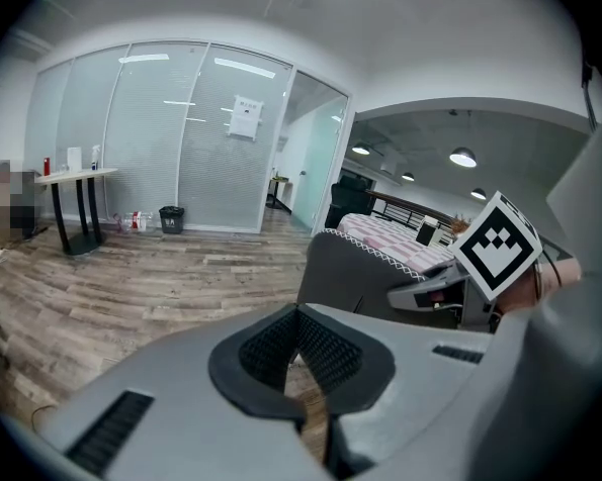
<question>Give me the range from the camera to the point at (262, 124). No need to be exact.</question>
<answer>Approx. 60 in.</answer>
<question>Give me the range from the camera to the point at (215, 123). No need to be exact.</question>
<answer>Approx. 51 in.</answer>
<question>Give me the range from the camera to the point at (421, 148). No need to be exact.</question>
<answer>Approx. 143 in.</answer>
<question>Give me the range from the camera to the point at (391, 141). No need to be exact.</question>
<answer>Approx. 161 in.</answer>
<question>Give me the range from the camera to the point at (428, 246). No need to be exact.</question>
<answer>Approx. 29 in.</answer>
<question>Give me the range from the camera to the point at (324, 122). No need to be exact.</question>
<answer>Approx. 88 in.</answer>
